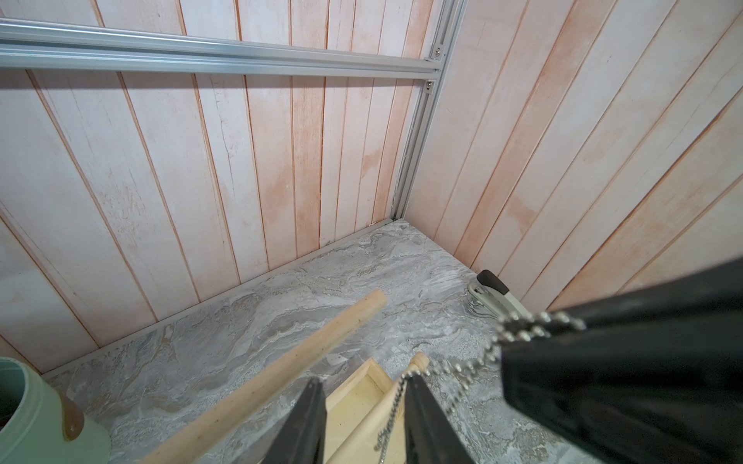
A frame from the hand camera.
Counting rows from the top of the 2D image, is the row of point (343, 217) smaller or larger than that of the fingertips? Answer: The row number is smaller for point (343, 217).
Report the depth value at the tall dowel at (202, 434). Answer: 14.7 centimetres, roughly.
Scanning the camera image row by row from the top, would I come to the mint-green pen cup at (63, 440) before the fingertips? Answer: No.
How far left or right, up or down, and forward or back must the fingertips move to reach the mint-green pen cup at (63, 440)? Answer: I'd say 29.0 centimetres to the left, 18.7 centimetres down and 7.7 centimetres forward.
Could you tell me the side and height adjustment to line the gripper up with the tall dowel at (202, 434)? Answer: Translate 9.2 centimetres to the left and 7.1 centimetres down.
